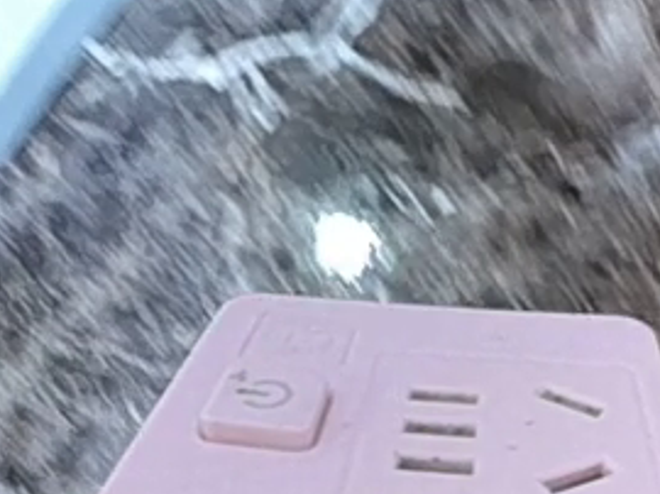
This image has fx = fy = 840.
**Question:** How far is the spot at pixel 392,253 from where the picture was taken?
A) 133.0 cm
B) 41.2 cm
C) 74.0 cm
D) 22.9 cm
**Answer:** D)

**Question:** How far is the spot at pixel 52,292 located from the spot at pixel 536,3?
A) 20.0 cm
B) 13.6 cm
**Answer:** A)

**Question:** Would you say the spot at pixel 536,3 or the spot at pixel 99,487 is farther from the camera?
A) the spot at pixel 536,3
B) the spot at pixel 99,487
**Answer:** B)

**Question:** Say the depth of the spot at pixel 128,419.
A) 27.7 cm
B) 50.7 cm
**Answer:** A)

